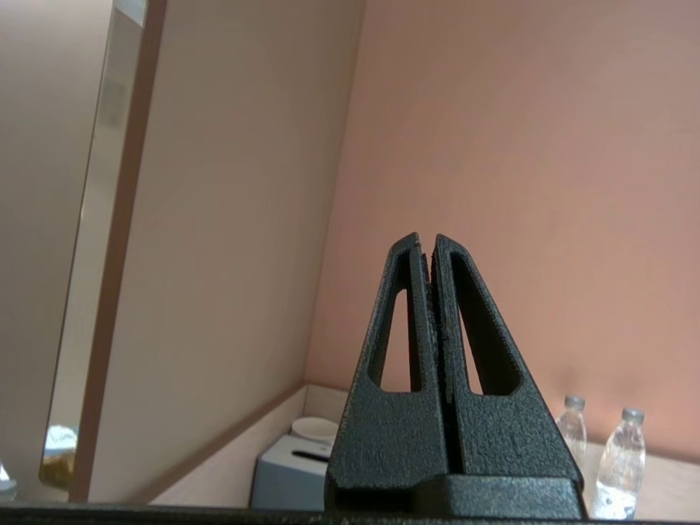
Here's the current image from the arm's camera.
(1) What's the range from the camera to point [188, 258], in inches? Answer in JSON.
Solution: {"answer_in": 19.5}
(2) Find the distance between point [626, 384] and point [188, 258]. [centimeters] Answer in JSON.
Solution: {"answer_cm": 74.4}
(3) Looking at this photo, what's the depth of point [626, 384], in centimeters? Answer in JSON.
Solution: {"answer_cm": 79.1}
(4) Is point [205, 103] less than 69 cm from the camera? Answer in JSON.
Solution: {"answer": true}
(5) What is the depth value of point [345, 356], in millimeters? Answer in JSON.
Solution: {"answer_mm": 906}
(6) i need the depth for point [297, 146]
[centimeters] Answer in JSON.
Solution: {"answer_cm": 69.8}
